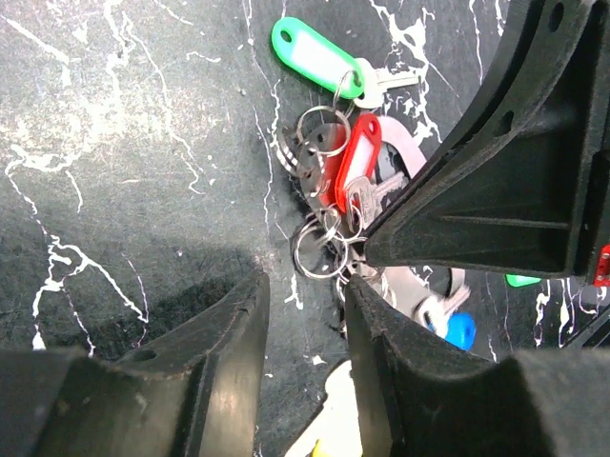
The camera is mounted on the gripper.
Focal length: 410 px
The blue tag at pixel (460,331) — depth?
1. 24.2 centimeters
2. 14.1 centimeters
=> 1.
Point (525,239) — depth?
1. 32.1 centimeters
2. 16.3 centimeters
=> 2.
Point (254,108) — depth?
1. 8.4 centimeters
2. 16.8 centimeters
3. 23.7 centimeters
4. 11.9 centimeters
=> 2.
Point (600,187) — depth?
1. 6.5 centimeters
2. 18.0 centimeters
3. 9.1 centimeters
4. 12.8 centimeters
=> 4.
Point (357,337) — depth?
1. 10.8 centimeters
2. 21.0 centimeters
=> 1.
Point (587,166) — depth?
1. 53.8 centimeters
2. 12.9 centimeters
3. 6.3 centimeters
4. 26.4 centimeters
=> 2.
